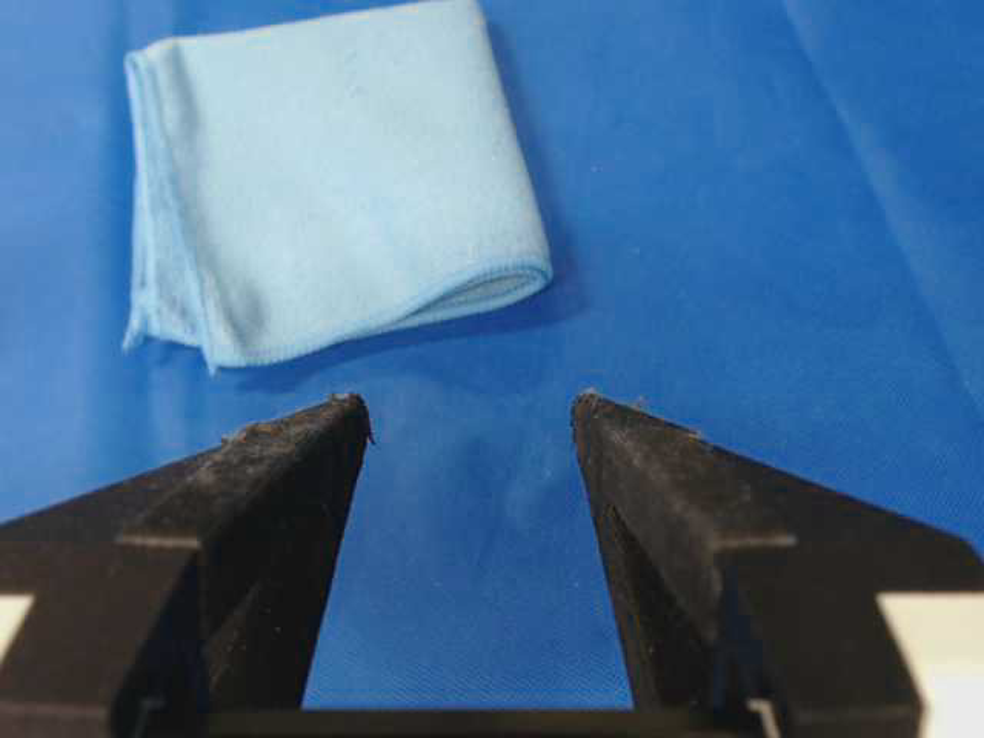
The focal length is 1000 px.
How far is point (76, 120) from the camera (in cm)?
41.4
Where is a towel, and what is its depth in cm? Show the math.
Pixel: (332, 177)
Opposite edges: (132, 214), (523, 157)
Size in pixels = √((523 − 132)² + (214 − 157)²) = 395 px
Actual size ≈ 15.0 cm
Distance from the camera = focal length × actual size / size in pixels = 1000 × 15.0 / 395 = 38.0 cm
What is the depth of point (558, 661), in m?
0.295
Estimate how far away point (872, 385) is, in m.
0.331
